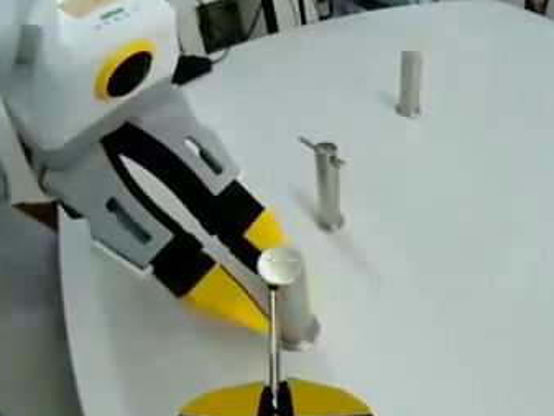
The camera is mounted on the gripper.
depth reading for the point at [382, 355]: 16.5 cm
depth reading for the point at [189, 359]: 17.9 cm
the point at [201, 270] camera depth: 15.0 cm
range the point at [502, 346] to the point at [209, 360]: 16.5 cm
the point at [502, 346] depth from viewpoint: 15.2 cm
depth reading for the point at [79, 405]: 16.1 cm
